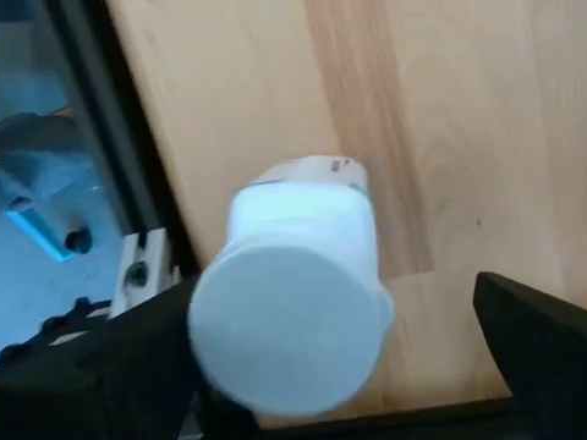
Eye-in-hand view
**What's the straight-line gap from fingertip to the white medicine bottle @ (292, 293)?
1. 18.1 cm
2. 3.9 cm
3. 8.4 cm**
2

